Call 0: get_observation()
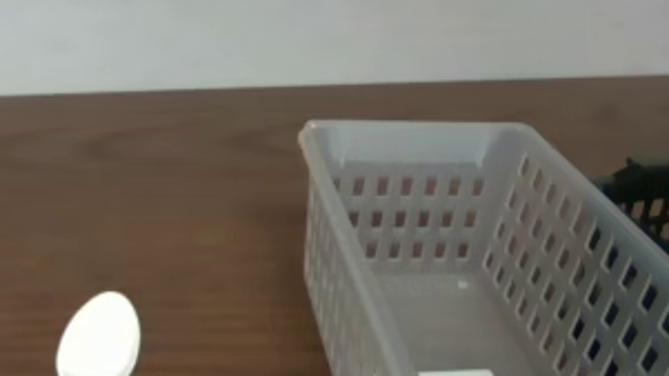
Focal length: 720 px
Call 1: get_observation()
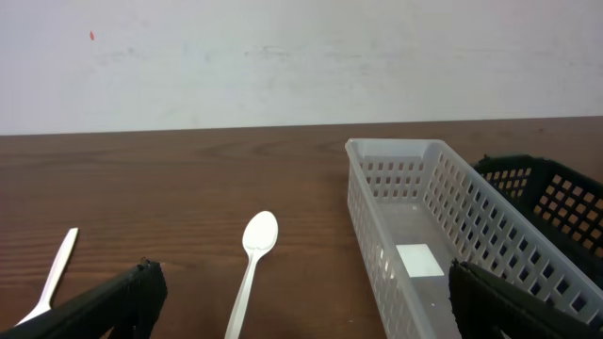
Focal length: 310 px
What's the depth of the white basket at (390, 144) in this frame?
roughly 37.4 centimeters
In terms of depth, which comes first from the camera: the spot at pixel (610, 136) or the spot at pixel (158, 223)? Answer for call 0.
the spot at pixel (158, 223)
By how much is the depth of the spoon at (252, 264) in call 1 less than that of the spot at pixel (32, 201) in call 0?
12.3 centimeters
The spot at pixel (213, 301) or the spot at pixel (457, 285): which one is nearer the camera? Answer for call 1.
the spot at pixel (457, 285)
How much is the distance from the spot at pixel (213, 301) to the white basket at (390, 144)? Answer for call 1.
roughly 26.0 centimeters
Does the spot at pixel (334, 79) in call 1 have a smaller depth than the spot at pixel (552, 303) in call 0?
no
